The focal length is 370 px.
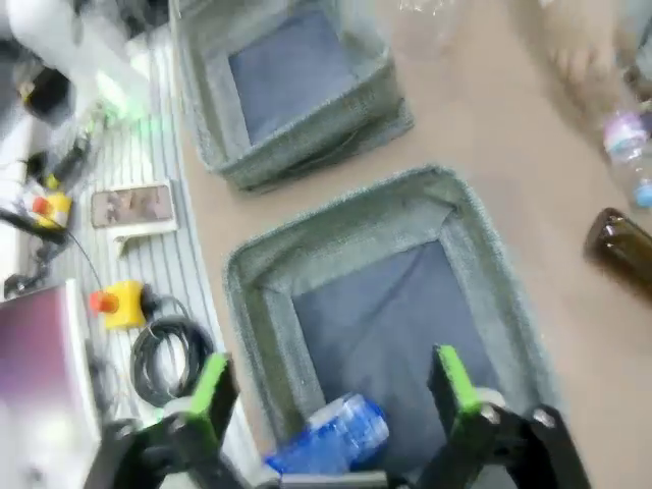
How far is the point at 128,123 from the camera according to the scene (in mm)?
721

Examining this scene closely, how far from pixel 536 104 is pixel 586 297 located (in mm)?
225

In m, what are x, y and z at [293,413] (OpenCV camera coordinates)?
(-0.031, 0.153, 0.327)

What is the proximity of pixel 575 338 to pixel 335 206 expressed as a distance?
0.856ft

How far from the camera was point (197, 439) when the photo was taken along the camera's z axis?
85 millimetres

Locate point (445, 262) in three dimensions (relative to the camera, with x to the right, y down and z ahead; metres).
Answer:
(0.114, 0.009, 0.339)

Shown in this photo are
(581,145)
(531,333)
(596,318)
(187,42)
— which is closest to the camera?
(531,333)

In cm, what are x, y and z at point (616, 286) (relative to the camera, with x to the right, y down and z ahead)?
(29.2, 3.4, 28.6)

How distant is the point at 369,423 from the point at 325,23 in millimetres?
503

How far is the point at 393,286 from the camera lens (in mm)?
348

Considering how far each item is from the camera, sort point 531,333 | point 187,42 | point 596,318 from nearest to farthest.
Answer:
point 531,333 → point 596,318 → point 187,42

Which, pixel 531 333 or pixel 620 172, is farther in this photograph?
pixel 620 172

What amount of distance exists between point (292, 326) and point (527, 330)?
0.221 meters

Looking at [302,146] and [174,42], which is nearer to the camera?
[302,146]

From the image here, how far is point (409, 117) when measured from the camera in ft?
1.264

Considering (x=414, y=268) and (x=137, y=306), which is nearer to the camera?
(x=414, y=268)

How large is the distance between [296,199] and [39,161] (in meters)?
0.918

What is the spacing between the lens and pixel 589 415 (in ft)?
0.862

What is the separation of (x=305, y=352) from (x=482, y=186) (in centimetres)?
24.8

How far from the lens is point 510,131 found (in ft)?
1.170

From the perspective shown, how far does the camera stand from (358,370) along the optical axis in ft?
1.110

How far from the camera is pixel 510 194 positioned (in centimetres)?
34.2

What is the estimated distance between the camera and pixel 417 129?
38.8cm
